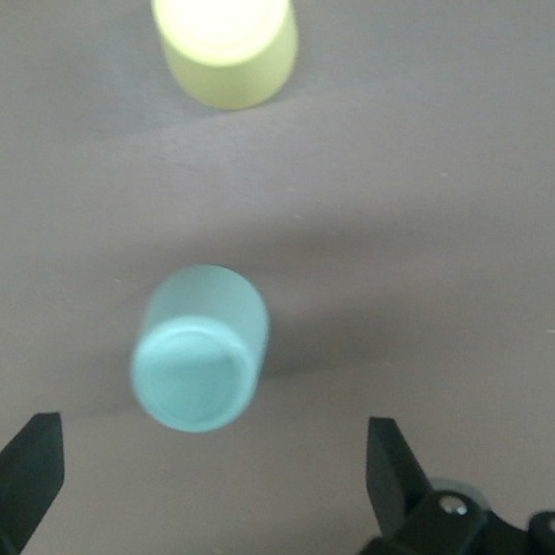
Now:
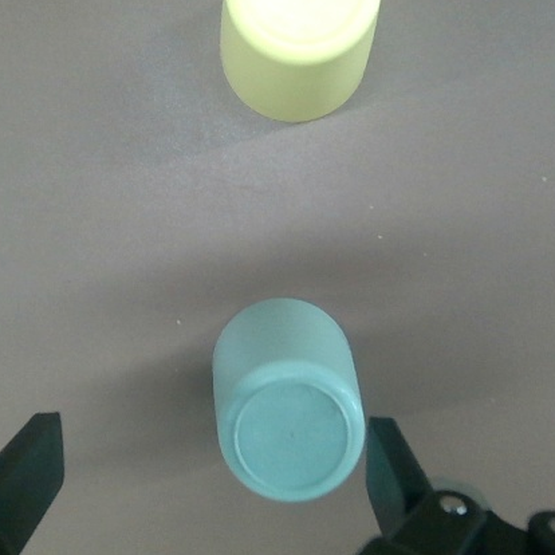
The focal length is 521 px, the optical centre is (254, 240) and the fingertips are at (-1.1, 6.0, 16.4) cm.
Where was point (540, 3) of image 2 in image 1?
[450, 17]
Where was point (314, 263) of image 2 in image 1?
[241, 237]
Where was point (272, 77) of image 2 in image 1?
[198, 74]
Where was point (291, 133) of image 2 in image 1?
[225, 119]
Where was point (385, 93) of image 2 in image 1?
[309, 88]
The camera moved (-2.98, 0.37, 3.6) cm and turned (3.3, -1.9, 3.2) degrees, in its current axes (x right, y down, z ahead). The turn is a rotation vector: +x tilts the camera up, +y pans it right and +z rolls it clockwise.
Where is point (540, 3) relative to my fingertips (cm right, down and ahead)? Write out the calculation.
Match in image 1: (450, 17)
Lens distortion: small
Corrected for the turn = (450, 17) rotated by (-3.3, 1.9, -3.2) degrees = (453, 38)
Disparity in x = 453 − 540 = -87 px
Pixels from centre = 453 − 254 = 199 px
Depth = (focal length × move right − pixels from centre × move ahead) / disparity = (521 × (-2.98) − 199 × 3.6) / (-87) = (-1552.58 − 716.4) / (-87) = -2268.98 / (-87) = 26.1 cm
Right of the camera ≈ 14.6 cm
Down from the camera ≈ -12.1 cm
From the fingertips = (right, down, depth) − fingertips = (14.6, -12.1, 26.1) − (-1.1, 6.0, 16.4) = (15.7, -18.1, 9.7) cm
Is that point where the fingertips would close? no
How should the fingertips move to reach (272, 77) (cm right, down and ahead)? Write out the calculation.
Match in image 1: (198, 74)
Lens distortion: small
Corrected for the turn = (198, 74) rotated by (-3.3, 1.9, -3.2) degrees = (208, 110)
Disparity in x = 208 − 272 = -64 px
Pixels from centre = 208 − 254 = -46 px
Depth = (focal length × move right − pixels from centre × move ahead) / disparity = (521 × (-2.98) − (-46) × 3.6) / (-64) = (-1552.58 − (-165.6)) / (-64) = -1386.98 / (-64) = 21.7 cm
Right of the camera = (x − centre x) × depth / focal length = (272 − 254) × 21.7 / 521 = 0.7 cm
Down from the camera = (y − centre y) × depth / focal length = (77 − 240) × 21.7 / 521 = -6.8 cm
From the fingertips = (right, down, depth) − fingertips = (0.7, -6.8, 21.7) − (-1.1, 6.0, 16.4) = (1.8, -12.8, 5.3) cm
Is that point where the fingertips would close? no
